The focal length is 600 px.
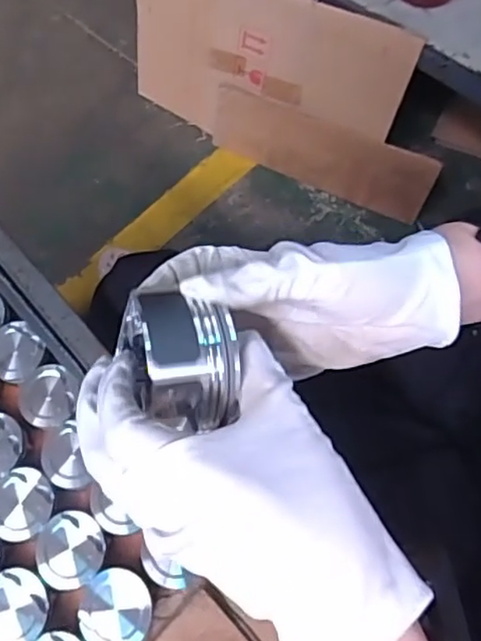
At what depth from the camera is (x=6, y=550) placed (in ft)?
2.218

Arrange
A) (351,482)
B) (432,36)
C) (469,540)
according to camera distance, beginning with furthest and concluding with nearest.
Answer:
(432,36) → (469,540) → (351,482)

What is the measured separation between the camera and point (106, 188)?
129.7 centimetres

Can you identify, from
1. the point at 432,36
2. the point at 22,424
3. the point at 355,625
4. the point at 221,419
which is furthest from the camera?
the point at 432,36

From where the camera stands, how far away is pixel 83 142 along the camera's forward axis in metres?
1.322

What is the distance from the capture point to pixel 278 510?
24.8 cm

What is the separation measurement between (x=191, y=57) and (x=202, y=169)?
0.770 ft

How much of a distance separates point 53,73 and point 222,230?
615 millimetres

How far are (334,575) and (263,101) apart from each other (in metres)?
1.089

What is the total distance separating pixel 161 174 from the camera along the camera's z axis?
52.07 inches

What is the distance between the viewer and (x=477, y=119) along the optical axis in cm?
128.1

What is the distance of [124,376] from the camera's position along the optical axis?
0.276 metres

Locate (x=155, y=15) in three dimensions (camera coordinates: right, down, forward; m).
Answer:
(-0.172, -0.623, 1.151)

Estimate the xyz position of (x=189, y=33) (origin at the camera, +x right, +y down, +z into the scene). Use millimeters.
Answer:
(-103, -576, 1146)

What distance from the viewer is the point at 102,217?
1290 millimetres

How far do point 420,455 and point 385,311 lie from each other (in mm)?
176

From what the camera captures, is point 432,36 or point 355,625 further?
point 432,36

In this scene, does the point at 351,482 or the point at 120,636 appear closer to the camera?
the point at 351,482

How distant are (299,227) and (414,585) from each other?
1.054 metres

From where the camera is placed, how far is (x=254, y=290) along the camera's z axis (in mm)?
289

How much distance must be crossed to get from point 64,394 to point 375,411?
401 millimetres

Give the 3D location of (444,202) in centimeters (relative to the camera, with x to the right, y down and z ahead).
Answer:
(41.0, -24.9, 127.8)

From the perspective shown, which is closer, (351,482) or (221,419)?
(351,482)
